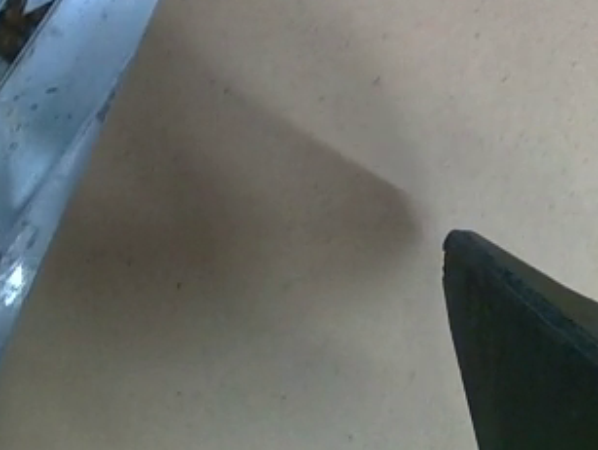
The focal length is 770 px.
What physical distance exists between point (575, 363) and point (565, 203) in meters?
0.082

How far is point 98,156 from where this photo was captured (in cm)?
14.4

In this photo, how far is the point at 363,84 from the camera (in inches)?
5.97

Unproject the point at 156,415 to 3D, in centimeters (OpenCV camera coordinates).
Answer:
(-3.0, 3.9, 16.1)

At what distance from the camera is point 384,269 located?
0.538ft

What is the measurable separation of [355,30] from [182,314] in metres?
0.067

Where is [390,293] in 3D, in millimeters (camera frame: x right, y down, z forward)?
(19, 14, 166)

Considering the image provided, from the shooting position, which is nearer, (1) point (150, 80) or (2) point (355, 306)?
(1) point (150, 80)

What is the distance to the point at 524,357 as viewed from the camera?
112 millimetres

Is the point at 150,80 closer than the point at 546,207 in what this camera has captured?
Yes

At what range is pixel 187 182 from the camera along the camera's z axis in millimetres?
149

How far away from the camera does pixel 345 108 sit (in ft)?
0.499

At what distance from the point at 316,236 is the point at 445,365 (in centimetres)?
4.3

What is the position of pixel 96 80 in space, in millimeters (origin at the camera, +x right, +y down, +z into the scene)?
(-42, -30, 155)

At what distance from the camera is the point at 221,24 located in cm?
14.2

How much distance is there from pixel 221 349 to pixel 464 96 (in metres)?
0.072

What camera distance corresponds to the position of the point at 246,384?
6.46 inches

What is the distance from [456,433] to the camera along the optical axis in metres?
0.180

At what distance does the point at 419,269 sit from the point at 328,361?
2.8 centimetres

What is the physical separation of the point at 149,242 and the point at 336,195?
3.9 cm
